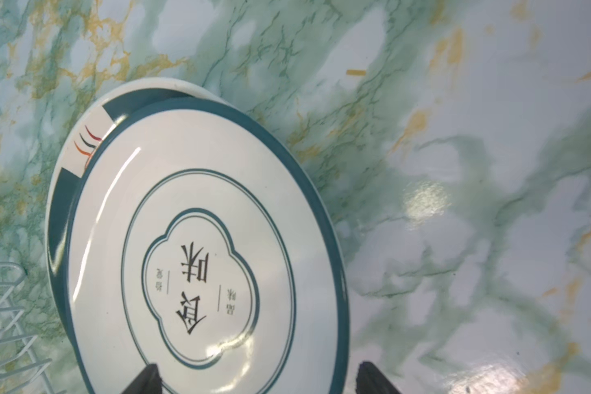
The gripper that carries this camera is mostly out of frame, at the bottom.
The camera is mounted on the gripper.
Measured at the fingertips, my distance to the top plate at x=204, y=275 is 6.2 centimeters.
